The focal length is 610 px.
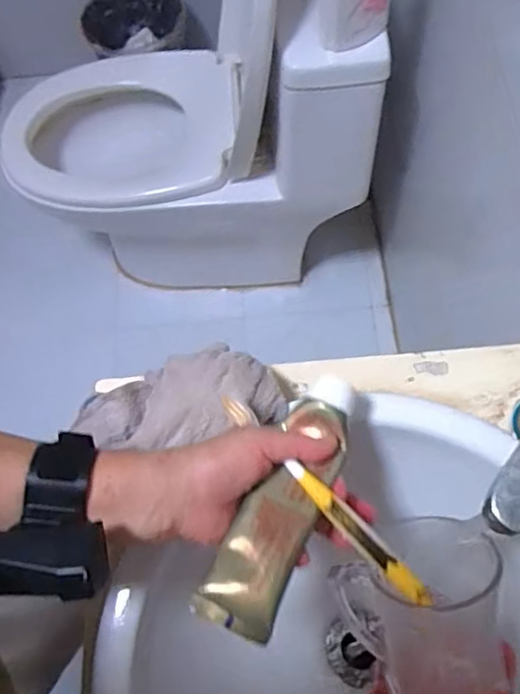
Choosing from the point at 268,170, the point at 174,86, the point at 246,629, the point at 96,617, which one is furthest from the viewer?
the point at 174,86

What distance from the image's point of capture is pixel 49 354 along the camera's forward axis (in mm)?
1432

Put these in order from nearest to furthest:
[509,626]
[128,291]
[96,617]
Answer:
[96,617], [509,626], [128,291]

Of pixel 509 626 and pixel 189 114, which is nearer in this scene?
pixel 509 626

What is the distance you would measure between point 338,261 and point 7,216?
2.711 feet

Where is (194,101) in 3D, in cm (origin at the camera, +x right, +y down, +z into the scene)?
(-12.8, -48.4, 118.9)

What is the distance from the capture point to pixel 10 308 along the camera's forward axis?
1449 mm

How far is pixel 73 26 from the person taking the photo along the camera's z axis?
4.800ft

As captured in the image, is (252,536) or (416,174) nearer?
(252,536)

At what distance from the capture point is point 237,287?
4.684 feet

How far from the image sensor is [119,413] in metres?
0.479

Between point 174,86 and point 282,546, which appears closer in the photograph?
point 282,546

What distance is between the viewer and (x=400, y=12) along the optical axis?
0.947m

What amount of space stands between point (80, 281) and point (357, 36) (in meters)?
0.926

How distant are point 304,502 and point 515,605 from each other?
0.225m

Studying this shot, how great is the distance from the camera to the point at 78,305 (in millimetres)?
1457

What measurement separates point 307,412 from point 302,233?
2.643ft

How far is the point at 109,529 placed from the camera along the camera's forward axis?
0.375 metres

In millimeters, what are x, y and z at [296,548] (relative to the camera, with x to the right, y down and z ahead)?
(24, 128, 390)

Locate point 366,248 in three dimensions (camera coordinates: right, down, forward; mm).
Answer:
(247, -227, 1392)

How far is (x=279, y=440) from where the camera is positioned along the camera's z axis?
400mm

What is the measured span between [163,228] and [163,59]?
12.58 inches

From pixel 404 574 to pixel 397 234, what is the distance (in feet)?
3.453
